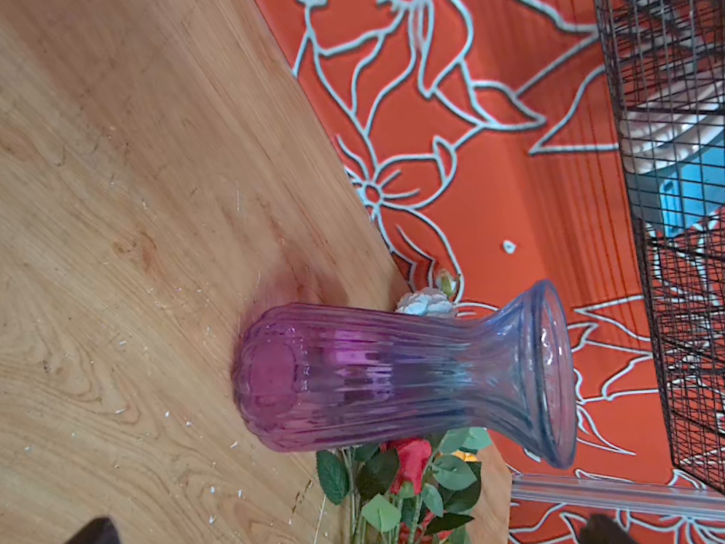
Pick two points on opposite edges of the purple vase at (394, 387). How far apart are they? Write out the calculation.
True size ≈ 22.9 cm
Edges: (237, 401), (572, 373)
Size in pixels = sqrt((572 - 237)^2 + (401 - 373)^2) = 336 px
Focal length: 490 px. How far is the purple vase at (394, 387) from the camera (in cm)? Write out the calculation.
Distance = focal length * true size / size in pixels = 490 * 22.9 / 336 = 33.4 cm
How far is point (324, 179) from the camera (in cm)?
50.9
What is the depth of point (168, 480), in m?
0.309
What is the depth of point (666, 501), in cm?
84.4
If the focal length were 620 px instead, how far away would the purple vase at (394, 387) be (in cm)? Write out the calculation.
Distance = focal length * true size / size in pixels = 620 * 22.9 / 336 = 42.3 cm
